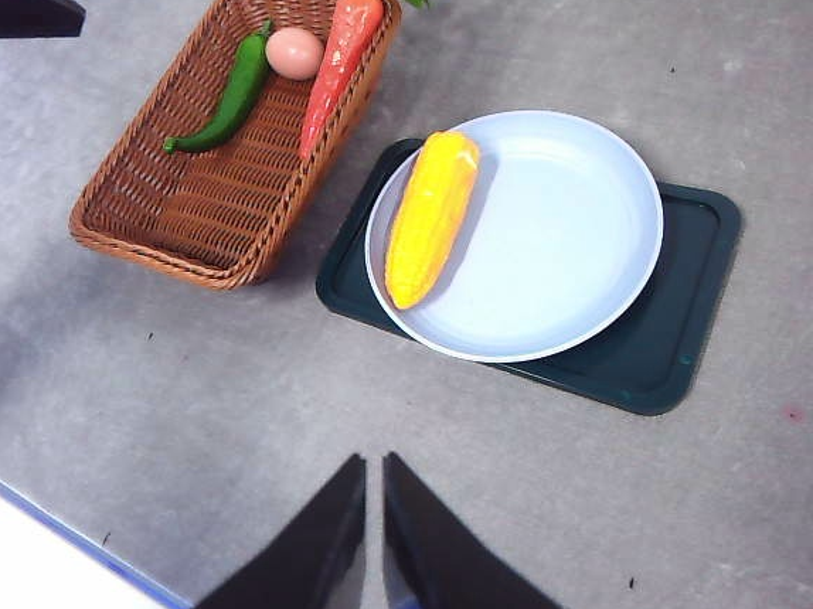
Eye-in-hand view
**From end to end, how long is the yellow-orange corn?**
13 centimeters.

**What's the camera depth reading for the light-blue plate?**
44 centimeters.

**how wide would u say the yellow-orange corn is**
4 centimeters.

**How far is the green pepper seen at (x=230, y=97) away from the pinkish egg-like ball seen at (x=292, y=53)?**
7 centimeters.

